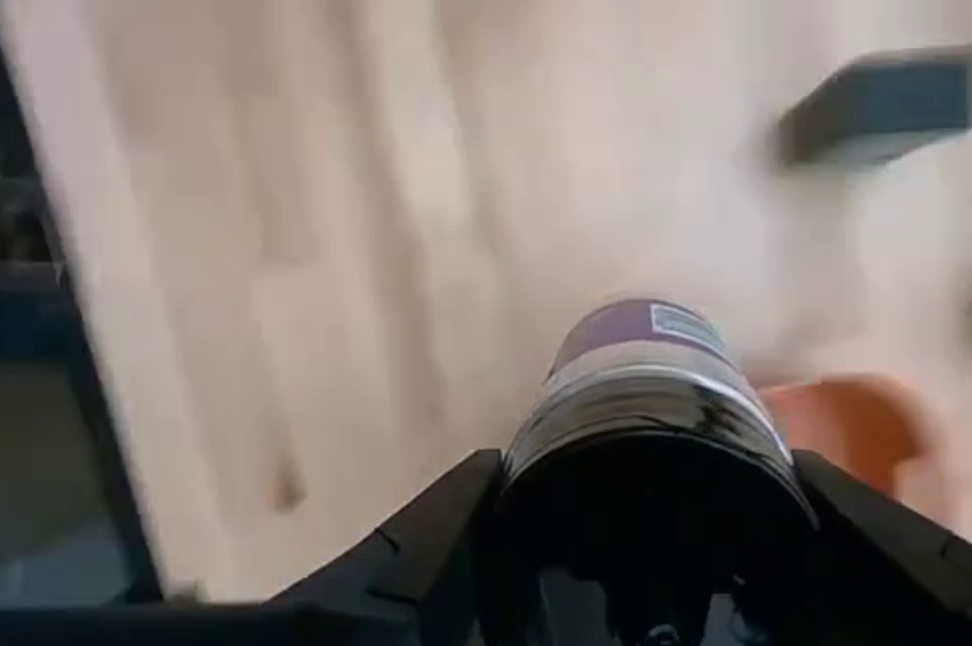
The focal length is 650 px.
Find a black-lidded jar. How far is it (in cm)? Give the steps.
Pixel: (649, 574)
Edges: (491, 509), (810, 509)
Apparent size = 810 - 491 = 319 px
True size ≈ 3.8 cm
Depth = focal length × true size / apparent size = 650 × 3.8 / 319 = 7.7 cm
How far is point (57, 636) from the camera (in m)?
0.036
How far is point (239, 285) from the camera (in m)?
0.350
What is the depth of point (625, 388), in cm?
9.0
